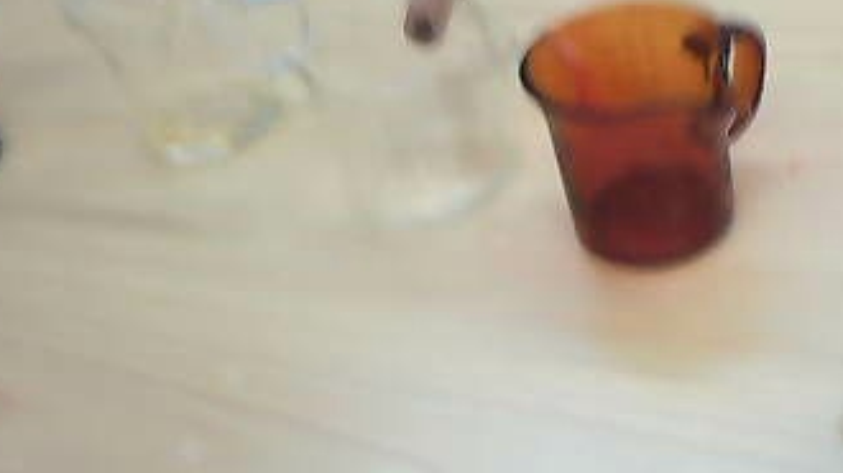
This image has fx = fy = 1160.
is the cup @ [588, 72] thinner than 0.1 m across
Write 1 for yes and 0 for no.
1
